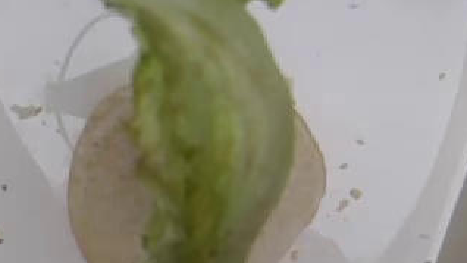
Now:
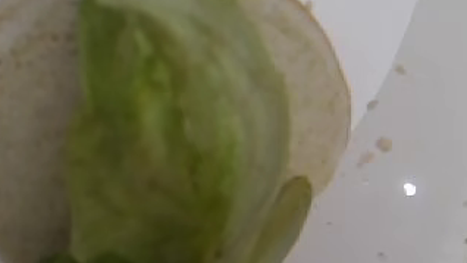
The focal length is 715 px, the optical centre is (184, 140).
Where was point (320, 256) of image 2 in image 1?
out of view
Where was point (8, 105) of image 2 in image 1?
[101, 171]
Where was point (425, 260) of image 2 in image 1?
out of view
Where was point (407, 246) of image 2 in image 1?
out of view
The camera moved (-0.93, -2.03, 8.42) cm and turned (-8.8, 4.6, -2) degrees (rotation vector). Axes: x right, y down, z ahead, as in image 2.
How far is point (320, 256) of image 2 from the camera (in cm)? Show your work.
Match in image 1: out of view, so can't triangulate
Depth ≈ 19.0 cm
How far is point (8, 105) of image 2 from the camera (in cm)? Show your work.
Match in image 1: (101, 171)
Lens distortion: small
Without the rotation = (101, 171) rotated by (8.8, -4.6, 2) degrees = (42, 56)
Parallax in y = 56 - 105 = -49 px
Pixels from centre = 56 - 140 = -84 px
Depth = (focal length × move down - pixels from centre × move ahead) / parallax = (715 × (-2.03) - (-84) × 8.42) / (-49) = (-1451.45 - (-707.28)) / (-49) = -744.17 / (-49) = 15.2 cm
